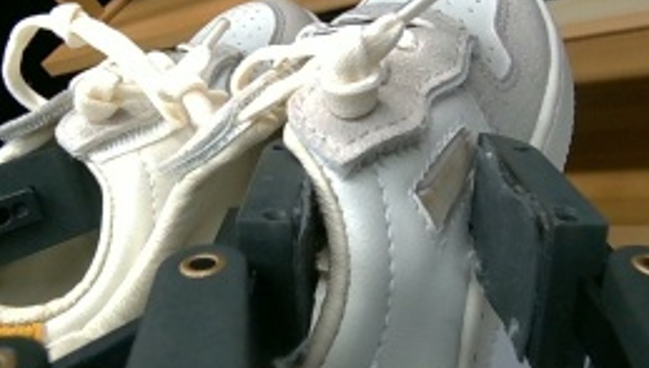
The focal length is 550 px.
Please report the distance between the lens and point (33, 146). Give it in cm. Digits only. 13.1
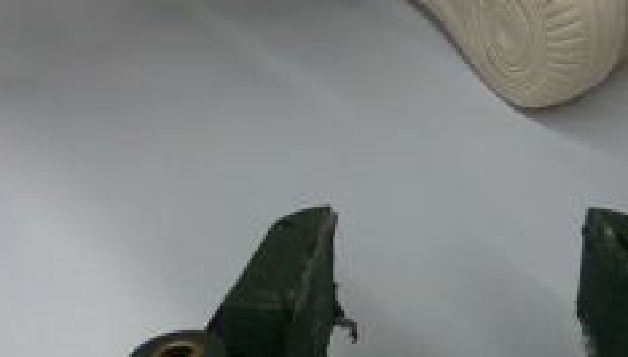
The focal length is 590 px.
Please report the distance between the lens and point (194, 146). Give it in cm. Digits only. 19.9
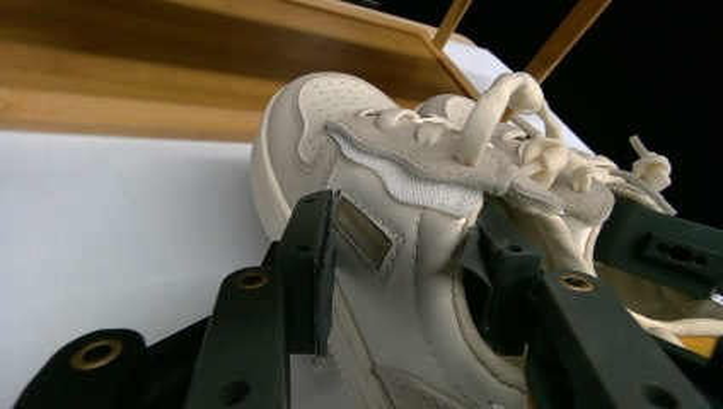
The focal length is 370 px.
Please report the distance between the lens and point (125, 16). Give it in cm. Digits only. 25.2
